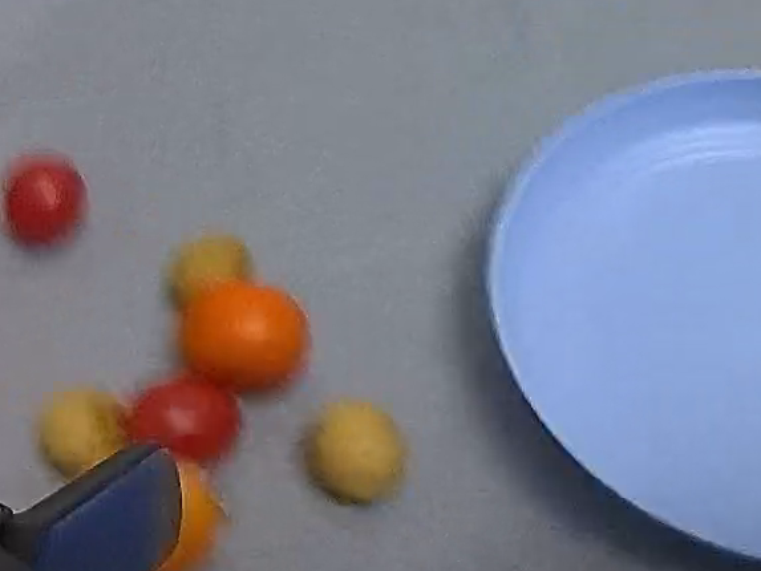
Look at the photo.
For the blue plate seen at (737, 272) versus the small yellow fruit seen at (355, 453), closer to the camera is the small yellow fruit.
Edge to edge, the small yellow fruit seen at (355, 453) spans 3.0 cm.
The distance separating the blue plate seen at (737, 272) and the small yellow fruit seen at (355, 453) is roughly 14.3 cm.
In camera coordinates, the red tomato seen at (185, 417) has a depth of 26.7 cm.
